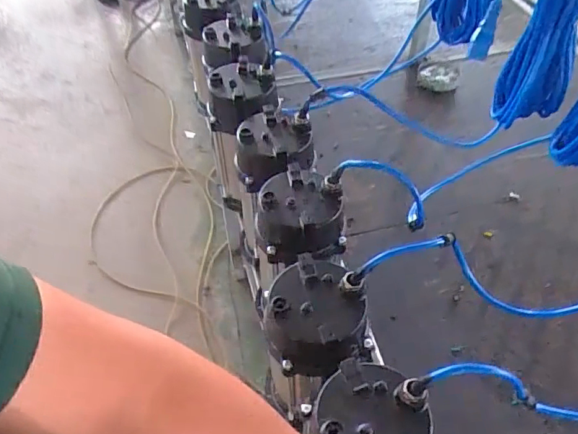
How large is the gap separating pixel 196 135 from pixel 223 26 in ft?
4.60

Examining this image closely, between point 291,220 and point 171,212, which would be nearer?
point 291,220

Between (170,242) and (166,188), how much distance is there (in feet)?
0.78

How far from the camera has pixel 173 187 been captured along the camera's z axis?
2.10 metres

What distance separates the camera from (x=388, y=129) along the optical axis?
1099 mm

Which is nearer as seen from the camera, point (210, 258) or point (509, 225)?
point (509, 225)

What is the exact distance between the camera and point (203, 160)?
7.259 feet

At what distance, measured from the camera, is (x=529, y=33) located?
0.58 meters

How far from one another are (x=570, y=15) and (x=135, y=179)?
187.8 centimetres

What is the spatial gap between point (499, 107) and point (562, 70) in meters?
0.09

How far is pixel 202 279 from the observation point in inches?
70.74

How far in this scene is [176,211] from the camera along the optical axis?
2008mm

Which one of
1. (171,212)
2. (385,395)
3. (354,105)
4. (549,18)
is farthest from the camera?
(171,212)

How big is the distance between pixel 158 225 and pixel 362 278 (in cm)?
162.6

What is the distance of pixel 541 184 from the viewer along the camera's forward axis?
3.235 feet

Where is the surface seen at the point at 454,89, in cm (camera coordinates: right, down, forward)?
(41.8, -32.0, 123.3)

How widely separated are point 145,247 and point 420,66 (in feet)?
4.25

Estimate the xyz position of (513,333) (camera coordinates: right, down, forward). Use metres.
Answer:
(0.371, 0.193, 0.780)

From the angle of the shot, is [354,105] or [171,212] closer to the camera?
[354,105]

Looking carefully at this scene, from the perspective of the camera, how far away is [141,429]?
303 millimetres

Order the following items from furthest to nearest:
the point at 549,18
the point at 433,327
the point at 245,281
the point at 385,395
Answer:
the point at 245,281, the point at 433,327, the point at 549,18, the point at 385,395

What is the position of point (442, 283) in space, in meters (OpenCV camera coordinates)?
(0.268, 0.116, 0.834)

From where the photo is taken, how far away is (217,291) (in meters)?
1.82
